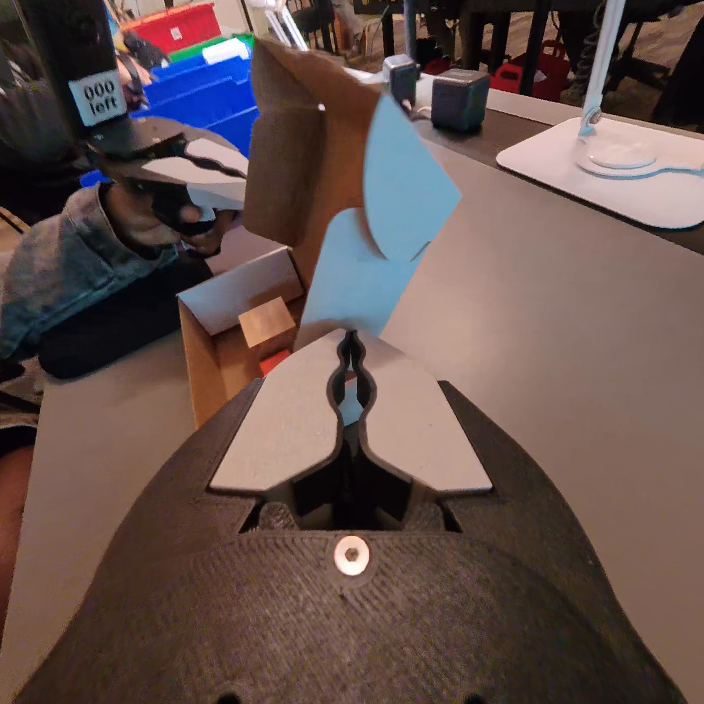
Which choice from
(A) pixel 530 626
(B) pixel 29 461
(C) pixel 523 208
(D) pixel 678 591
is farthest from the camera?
(C) pixel 523 208

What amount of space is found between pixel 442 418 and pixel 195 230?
261 mm

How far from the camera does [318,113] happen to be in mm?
125

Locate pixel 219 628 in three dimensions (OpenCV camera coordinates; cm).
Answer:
(-1.9, 3.9, 4.2)

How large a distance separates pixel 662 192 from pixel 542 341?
0.23 meters

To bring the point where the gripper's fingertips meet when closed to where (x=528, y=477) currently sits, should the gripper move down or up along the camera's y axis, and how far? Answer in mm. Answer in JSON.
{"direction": "down", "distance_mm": 37}

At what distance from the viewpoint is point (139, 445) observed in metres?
0.23

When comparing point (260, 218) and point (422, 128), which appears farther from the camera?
point (422, 128)

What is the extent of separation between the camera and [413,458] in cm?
7.1

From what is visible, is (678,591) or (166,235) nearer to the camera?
(678,591)

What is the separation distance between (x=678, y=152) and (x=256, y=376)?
0.50 metres

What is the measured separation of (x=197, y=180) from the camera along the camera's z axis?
0.696 feet

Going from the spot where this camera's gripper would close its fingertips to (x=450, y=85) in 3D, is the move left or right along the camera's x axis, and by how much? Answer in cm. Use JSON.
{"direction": "right", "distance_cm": 14.0}

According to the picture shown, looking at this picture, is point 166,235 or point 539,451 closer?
point 539,451

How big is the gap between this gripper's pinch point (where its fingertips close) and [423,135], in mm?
478

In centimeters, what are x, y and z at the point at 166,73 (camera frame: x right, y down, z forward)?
(-48.2, -72.5, 76.8)

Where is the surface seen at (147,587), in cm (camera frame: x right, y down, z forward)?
(-3.4, 3.9, 4.9)

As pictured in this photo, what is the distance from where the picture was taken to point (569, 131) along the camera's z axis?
15.30 inches

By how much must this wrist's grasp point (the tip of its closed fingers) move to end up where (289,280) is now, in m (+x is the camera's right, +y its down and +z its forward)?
(-0.060, -0.061, 0.139)

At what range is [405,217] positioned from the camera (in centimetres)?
10.4

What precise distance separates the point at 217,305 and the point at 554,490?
276 millimetres

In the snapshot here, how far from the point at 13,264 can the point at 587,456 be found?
48.0 centimetres

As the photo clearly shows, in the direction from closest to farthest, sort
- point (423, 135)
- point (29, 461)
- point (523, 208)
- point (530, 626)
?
point (530, 626) → point (29, 461) → point (523, 208) → point (423, 135)

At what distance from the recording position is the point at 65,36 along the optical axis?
184 millimetres

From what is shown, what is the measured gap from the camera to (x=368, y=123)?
0.278 feet

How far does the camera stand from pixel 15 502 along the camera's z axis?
23.5 centimetres

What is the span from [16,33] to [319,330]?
108.0cm
